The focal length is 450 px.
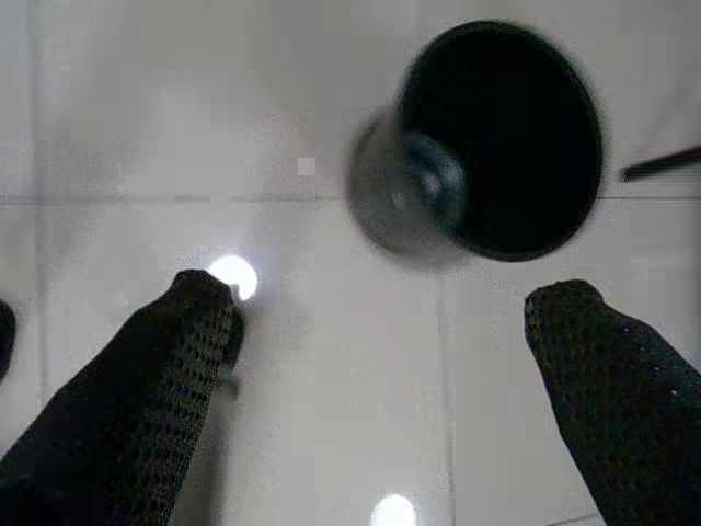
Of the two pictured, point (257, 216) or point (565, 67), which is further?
point (257, 216)

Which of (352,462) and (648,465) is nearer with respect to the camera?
(648,465)

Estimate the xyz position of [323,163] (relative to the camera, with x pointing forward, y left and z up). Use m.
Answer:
(0.656, 0.038, 0.137)

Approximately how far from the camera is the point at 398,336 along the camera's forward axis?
68.3 centimetres

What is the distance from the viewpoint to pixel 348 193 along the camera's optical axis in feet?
2.180

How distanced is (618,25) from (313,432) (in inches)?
35.60

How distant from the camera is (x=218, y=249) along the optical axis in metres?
0.623

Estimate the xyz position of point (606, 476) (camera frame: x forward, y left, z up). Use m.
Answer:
(0.074, -0.043, -0.037)

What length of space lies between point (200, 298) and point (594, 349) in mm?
72

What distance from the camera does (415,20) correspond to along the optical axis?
2.221 ft

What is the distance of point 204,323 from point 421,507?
28.85 inches

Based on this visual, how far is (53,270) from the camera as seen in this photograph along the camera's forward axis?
576 millimetres

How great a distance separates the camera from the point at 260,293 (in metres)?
0.638

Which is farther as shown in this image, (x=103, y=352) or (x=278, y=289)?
(x=278, y=289)

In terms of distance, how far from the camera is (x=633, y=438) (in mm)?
67

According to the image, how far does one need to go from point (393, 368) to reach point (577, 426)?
0.617 m

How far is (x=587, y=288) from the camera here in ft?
0.267
